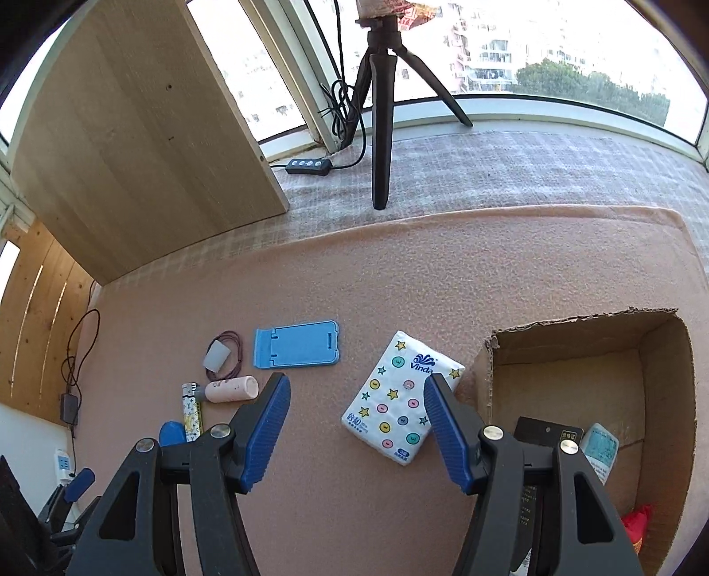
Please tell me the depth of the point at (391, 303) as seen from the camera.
Roughly 21.9cm from the viewpoint.
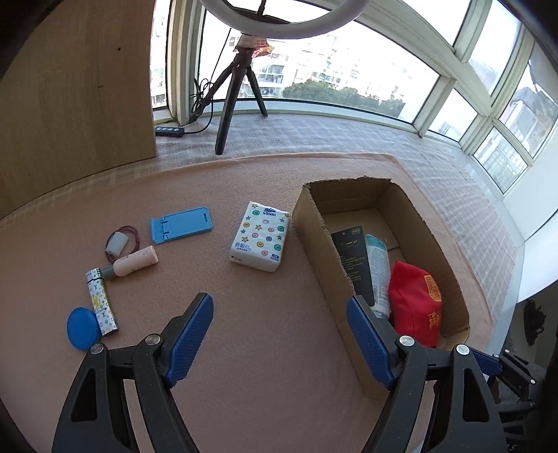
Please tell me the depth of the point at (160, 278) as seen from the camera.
Roughly 20.8cm from the viewpoint.
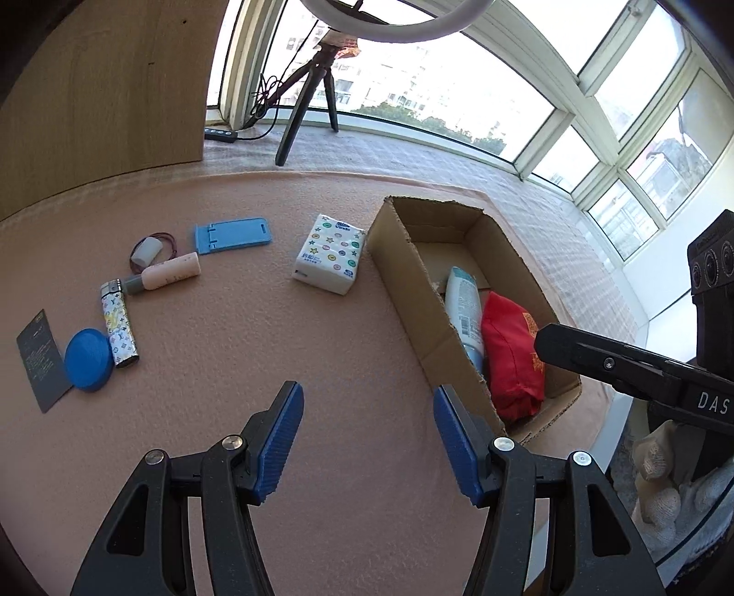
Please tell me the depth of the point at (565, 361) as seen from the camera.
Roughly 10.7cm from the viewpoint.
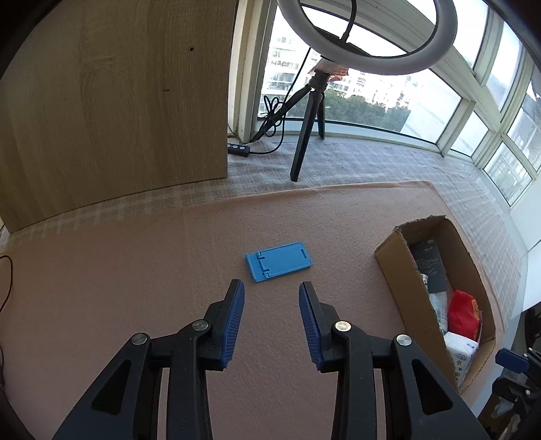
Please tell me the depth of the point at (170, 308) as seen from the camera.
Roughly 19.7cm from the viewpoint.
